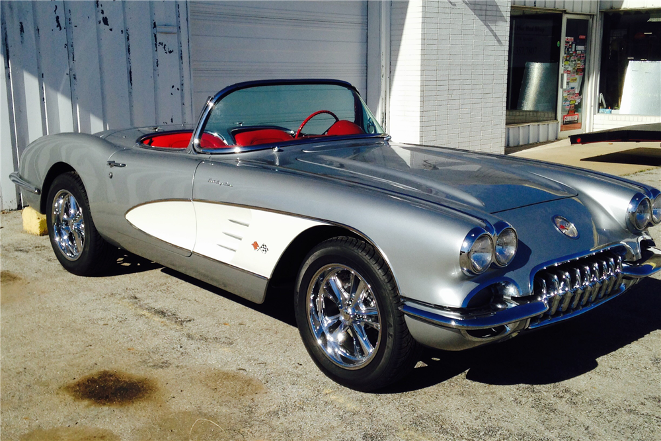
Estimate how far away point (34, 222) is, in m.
6.035
